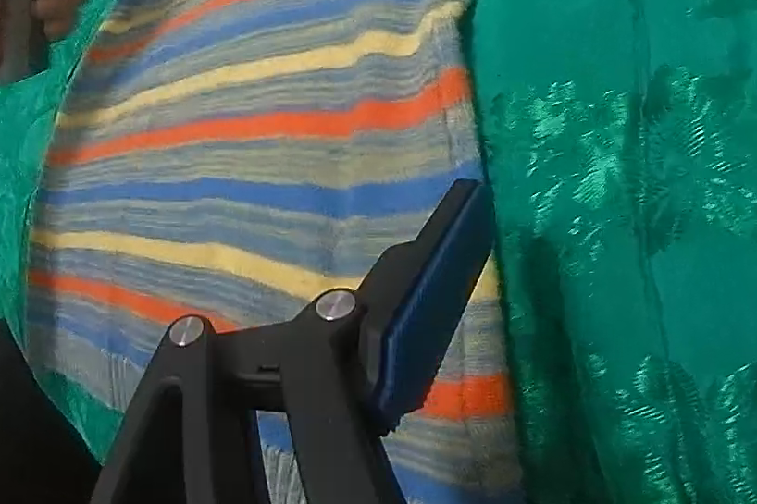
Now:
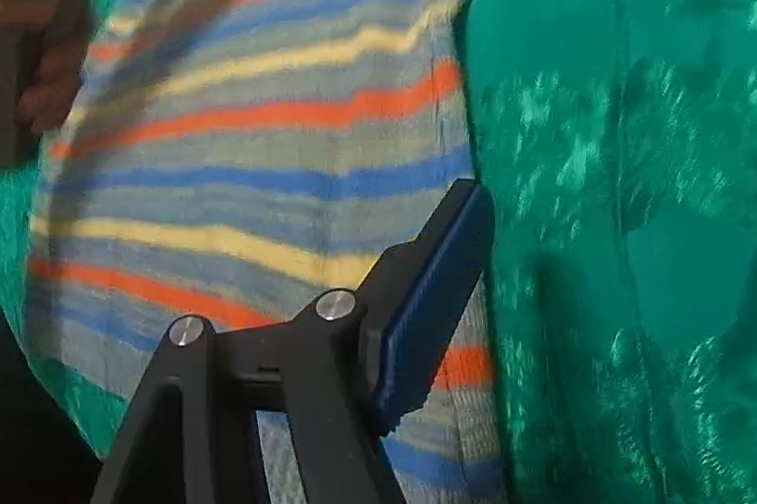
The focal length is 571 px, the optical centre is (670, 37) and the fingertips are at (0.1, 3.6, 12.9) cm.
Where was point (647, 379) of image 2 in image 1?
[676, 406]
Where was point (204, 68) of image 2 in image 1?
[200, 72]
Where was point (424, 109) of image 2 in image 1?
[430, 119]
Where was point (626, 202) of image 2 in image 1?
[651, 220]
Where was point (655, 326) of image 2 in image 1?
[685, 353]
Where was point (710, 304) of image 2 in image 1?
[743, 331]
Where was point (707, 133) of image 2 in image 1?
[736, 146]
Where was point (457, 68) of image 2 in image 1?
[465, 75]
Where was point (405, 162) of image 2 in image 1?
[412, 174]
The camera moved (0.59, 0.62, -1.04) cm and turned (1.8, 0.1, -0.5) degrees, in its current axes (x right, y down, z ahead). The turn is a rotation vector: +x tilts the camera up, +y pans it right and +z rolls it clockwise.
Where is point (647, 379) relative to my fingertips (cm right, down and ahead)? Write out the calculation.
In image 1: (676, 406)
Lens distortion: too large to triangulate
Depth ~ 11.5 cm
Right of the camera ~ -0.5 cm
Down from the camera ~ 7.9 cm
Offset = (right, down, depth) - fingertips = (-0.5, 7.9, 11.5) - (0.1, 3.6, 12.9) = (-0.6, 4.3, -1.4) cm
Between the fingers? no
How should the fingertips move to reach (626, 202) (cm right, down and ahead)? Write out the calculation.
In image 1: (651, 220)
Lens distortion: small
With the camera's turn undone = (651, 220) rotated by (-1.8, -0.1, 0.5) degrees = (648, 240)
Disparity in y = 240 - 202 = 38 px
Pixels from centre = 240 - 37 = 203 px
Depth = (focal length * move down - pixels from centre * move ahead) / disparity = (571 * 0.62 - 203 * (-1.04)) / 38 = (354.02 - (-211.12)) / 38 = 565.14 / 38 = 14.9 cm
Right of the camera = (x - centre x) * depth / focal length = (626 - 670) * 14.9 / 571 = -1.1 cm
Down from the camera = (y - centre y) * depth / focal length = (202 - 37) * 14.9 / 571 = 4.3 cm
Offset = (right, down, depth) - fingertips = (-1.1, 4.3, 14.9) - (0.1, 3.6, 12.9) = (-1.2, 0.7, 2.0) cm
Between the fingers? no
